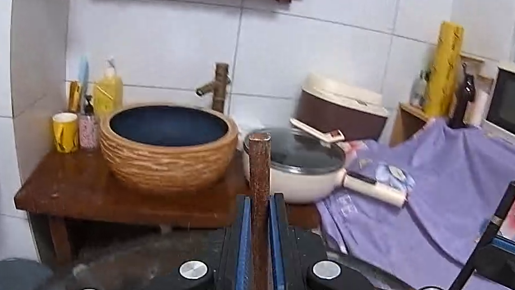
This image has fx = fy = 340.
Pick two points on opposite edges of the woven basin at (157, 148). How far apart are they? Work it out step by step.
Actual span ≈ 34.1 cm
Edges: (100, 145), (234, 153)
Span in pixels = √((234 - 100)² + (153 - 145)²) = 134 px
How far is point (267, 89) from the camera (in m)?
1.21
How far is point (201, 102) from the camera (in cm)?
117.2
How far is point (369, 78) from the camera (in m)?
1.28
